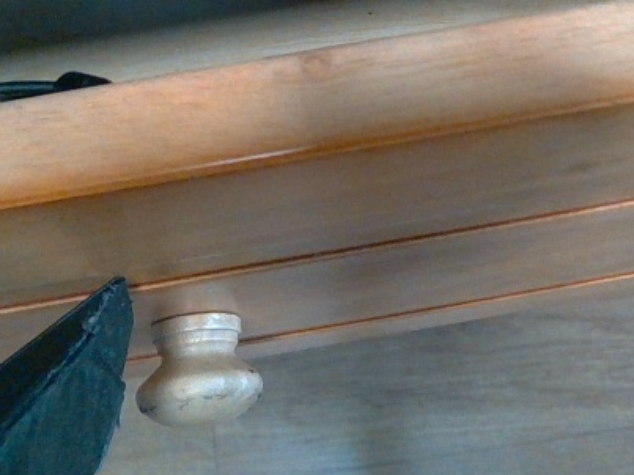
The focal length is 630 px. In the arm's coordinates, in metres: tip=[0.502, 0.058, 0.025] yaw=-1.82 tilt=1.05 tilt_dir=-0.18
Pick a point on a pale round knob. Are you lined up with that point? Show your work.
Pale round knob: pixel (199, 367)
Spot straight below the gripper: (377, 291)
Error right in the picture ≈ -0.034 m
Error up in the picture ≈ -0.009 m
Picture right, in the arm's axes = (cos(yaw), sin(yaw)) = (cos(-1.82), sin(-1.82)) = (-0.247, -0.969)
Picture up, in the arm's axes = (-sin(yaw), cos(yaw)) = (0.969, -0.247)
Move = error right × picture right + error up × picture up = -0.034 × (-0.247, -0.969) + (-0.009) × (0.969, -0.247) = (0.000, 0.035) m
Goal = tip + move = (0.502, 0.058) + (0.000, 0.035) = (0.502, 0.093) m
Distance to move = √(0.000² + 0.035²) = 0.035 m
Lined up (within 0.02 m)? 0.035 ≥ 0.02, so no
